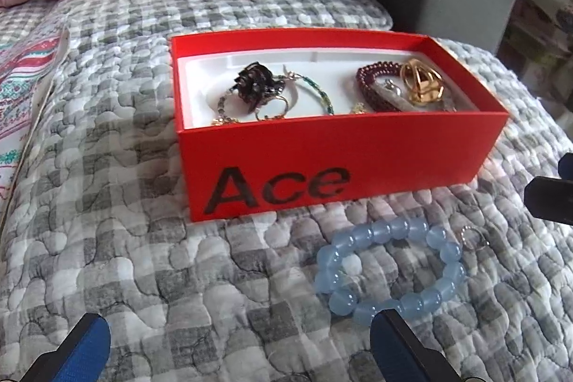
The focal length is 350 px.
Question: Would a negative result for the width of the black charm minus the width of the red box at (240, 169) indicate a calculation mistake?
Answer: No.

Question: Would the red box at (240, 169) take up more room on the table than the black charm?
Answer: Yes.

